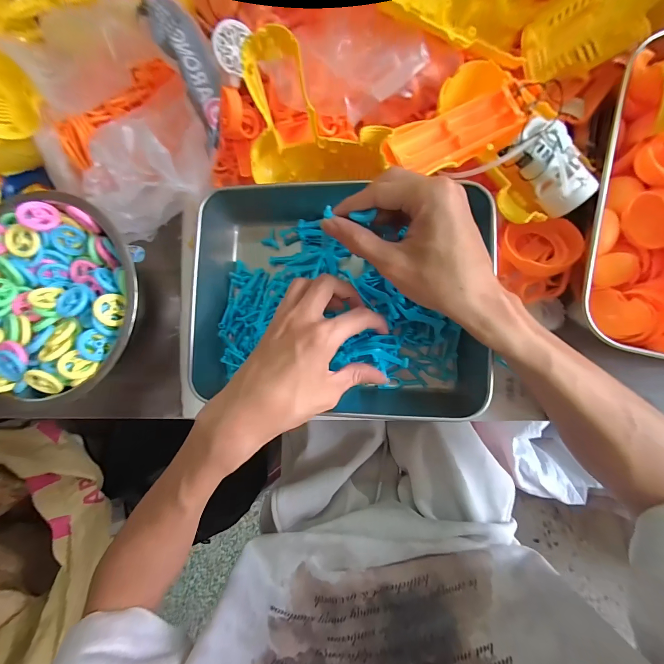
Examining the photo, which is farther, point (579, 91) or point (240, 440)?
point (579, 91)

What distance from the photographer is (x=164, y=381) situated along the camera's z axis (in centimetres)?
35.5

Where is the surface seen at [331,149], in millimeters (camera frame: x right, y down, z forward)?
(-1, -159, 272)

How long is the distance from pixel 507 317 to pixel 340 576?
1.008 feet

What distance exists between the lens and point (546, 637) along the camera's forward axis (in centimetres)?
26.3

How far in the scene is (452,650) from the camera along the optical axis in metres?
0.29

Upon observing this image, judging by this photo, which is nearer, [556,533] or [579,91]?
[579,91]

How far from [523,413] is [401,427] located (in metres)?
0.14

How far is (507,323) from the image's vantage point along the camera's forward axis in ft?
0.67

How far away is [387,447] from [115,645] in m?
0.30

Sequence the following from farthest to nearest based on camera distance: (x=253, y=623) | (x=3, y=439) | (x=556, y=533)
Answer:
(x=556, y=533) > (x=3, y=439) > (x=253, y=623)

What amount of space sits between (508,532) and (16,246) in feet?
1.97

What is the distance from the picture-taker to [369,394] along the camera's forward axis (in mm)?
307

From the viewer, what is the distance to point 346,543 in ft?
1.10

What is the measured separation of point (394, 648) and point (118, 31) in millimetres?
612

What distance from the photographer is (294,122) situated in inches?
11.52

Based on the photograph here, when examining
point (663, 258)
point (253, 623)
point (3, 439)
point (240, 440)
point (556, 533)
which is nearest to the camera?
point (240, 440)

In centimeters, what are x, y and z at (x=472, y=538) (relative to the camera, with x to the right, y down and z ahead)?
(15.4, 22.7, 34.5)

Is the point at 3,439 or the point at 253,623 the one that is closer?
the point at 253,623

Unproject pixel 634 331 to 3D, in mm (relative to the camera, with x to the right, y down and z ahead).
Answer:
(231, -1, 240)

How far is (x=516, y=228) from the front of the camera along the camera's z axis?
0.27 metres

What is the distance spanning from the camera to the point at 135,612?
0.25 meters
